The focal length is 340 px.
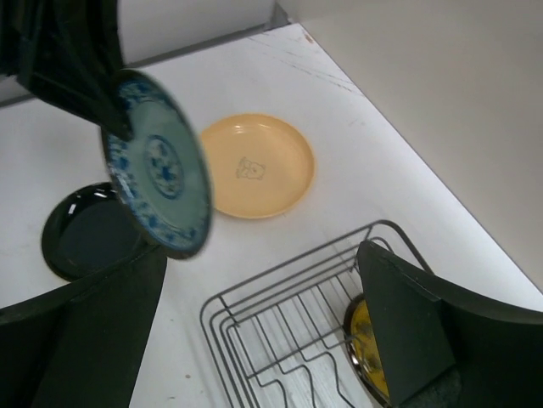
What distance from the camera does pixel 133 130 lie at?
278 millimetres

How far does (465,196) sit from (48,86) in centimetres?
56.6

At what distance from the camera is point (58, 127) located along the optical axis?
55.5cm

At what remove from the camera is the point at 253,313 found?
442 millimetres

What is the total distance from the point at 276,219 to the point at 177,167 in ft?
0.868

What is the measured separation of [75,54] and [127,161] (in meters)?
0.097

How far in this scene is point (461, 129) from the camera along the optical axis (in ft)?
1.634

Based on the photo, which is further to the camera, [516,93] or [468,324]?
[516,93]

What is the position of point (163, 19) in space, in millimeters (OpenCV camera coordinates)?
(-229, -388, 693)

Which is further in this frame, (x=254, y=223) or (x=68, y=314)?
(x=254, y=223)

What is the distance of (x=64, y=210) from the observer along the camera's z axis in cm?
46.6

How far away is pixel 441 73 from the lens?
493 mm

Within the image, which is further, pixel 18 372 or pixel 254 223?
pixel 254 223

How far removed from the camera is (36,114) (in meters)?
0.564

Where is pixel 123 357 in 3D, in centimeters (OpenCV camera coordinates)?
(-4.8, 4.9, 10.7)

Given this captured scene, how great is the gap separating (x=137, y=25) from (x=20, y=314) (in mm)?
750

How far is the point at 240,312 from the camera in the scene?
0.441 m
